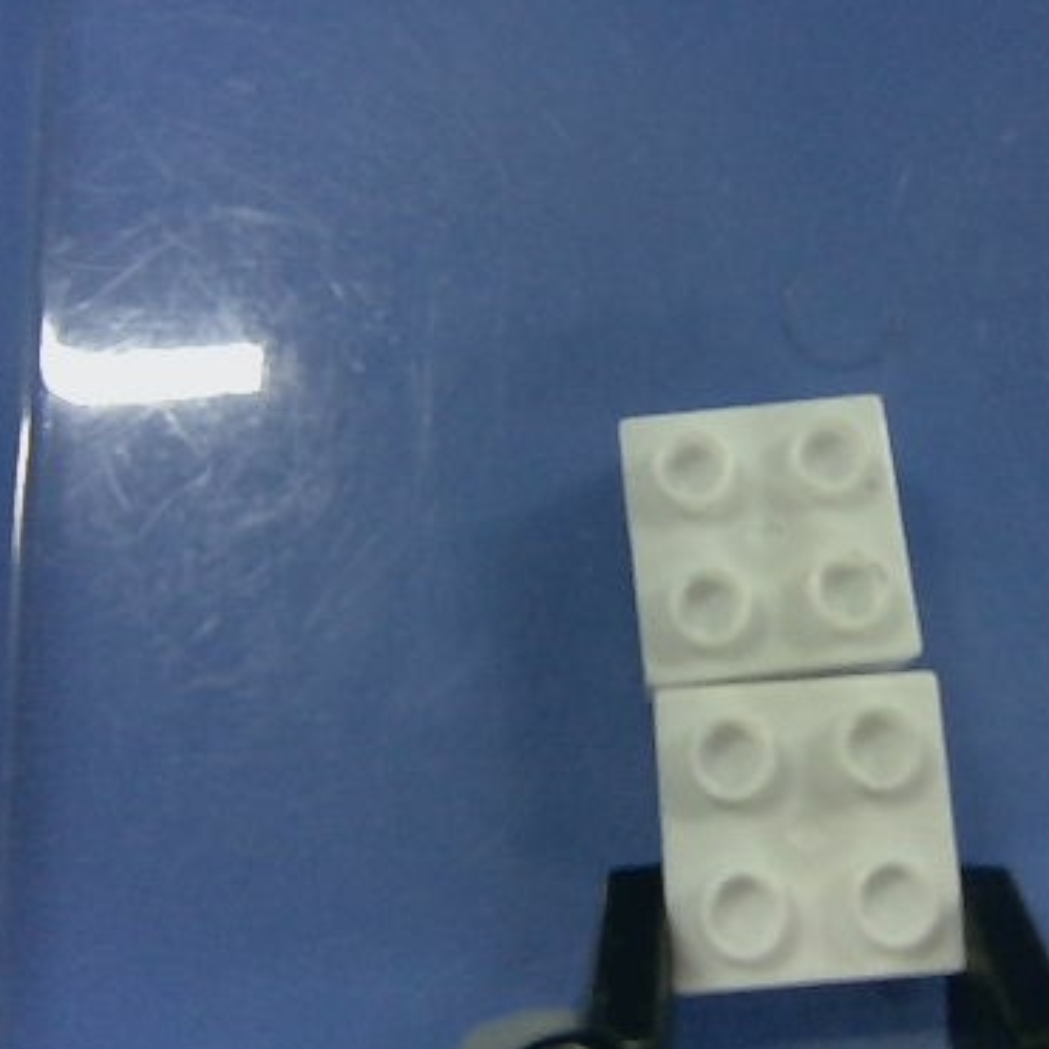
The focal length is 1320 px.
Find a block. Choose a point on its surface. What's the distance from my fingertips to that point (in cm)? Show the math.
Where the fingertips would meet: pixel (808, 951), depth ~ 16.0 cm
Block: pixel (809, 851), depth ~ 14.3 cm
Ahead = object depth - fingertip depth = 14.3 - 16.0 = -1.7 cm
Right of the fingertips ~ -0.1 cm
Down from the fingertips ~ -1.7 cm
Total distance = sqrt(ahead**2 + right**2 + down**2) = sqrt((-1.7)**2 + (-0.1)**2 + (-1.7)**2) = 2.4 cm
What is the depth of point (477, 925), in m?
0.159
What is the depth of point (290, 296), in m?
0.180
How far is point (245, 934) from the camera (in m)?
0.158
